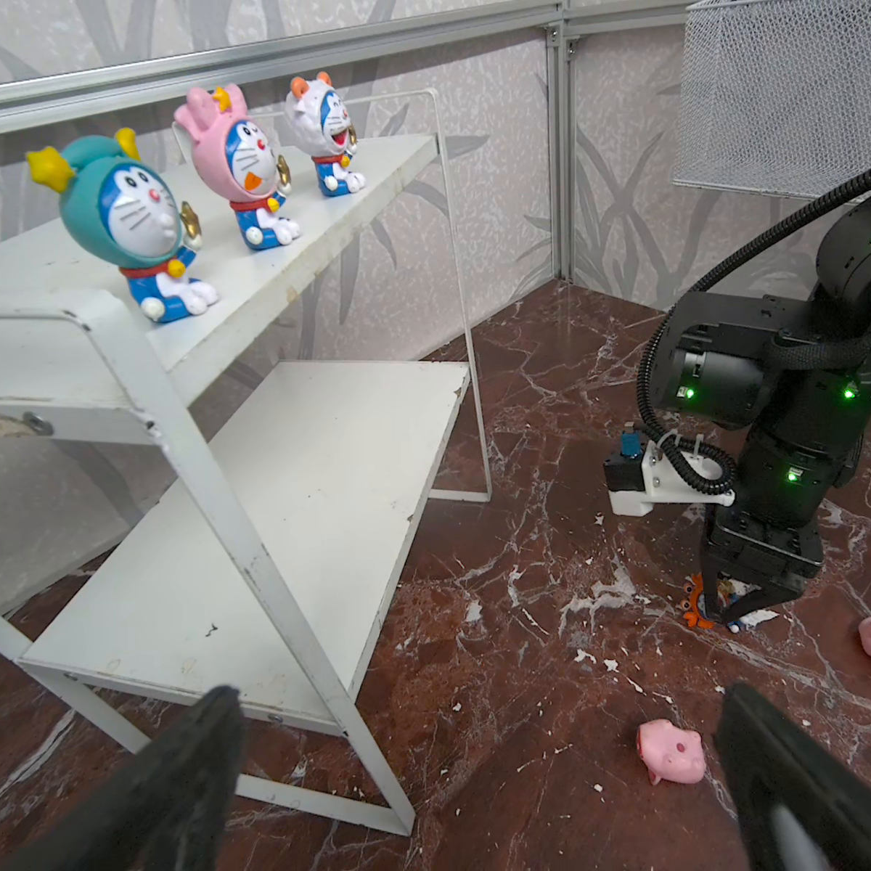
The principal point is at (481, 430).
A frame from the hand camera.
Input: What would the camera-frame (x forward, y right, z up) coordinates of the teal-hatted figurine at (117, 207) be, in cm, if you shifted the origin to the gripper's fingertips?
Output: (3.8, -9.8, 10.8)
